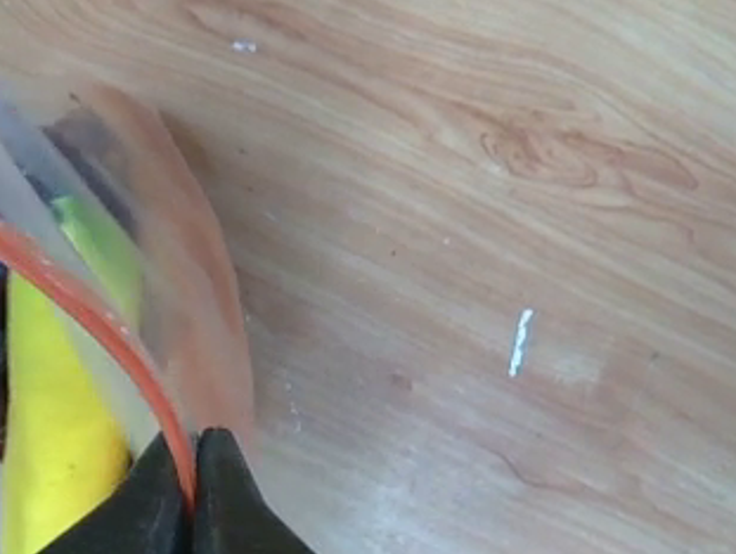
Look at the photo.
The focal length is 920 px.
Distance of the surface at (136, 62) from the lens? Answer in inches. Around 14.0 in.
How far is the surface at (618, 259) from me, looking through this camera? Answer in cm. Around 36.7 cm.
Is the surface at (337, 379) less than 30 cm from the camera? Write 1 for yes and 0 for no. 0
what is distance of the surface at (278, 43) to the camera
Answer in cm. Around 36.1 cm.
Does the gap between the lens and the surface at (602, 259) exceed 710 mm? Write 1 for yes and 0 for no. 0
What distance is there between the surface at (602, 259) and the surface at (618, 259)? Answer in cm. Around 0.6 cm.
